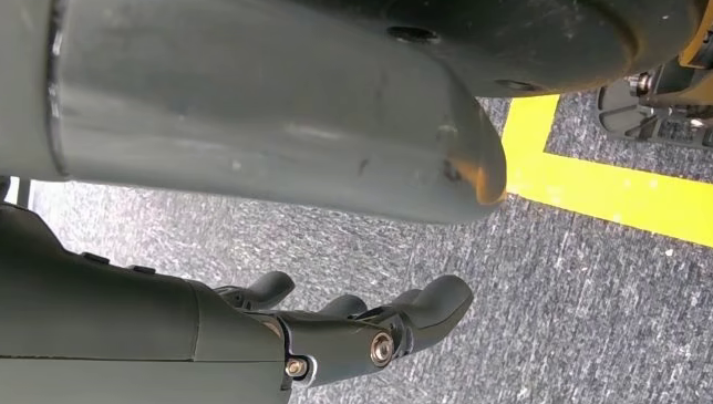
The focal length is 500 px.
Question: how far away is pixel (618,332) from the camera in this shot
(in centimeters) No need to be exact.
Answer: 56 centimeters or so.

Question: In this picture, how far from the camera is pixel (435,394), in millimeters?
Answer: Somewhere near 684 millimeters.

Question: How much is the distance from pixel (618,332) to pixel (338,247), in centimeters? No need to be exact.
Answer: ~42 centimeters

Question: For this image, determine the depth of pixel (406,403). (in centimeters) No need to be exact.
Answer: It's about 71 centimeters away.

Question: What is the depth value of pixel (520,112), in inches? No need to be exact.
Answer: Looks like 26 inches.

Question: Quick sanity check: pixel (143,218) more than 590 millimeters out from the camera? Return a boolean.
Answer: True

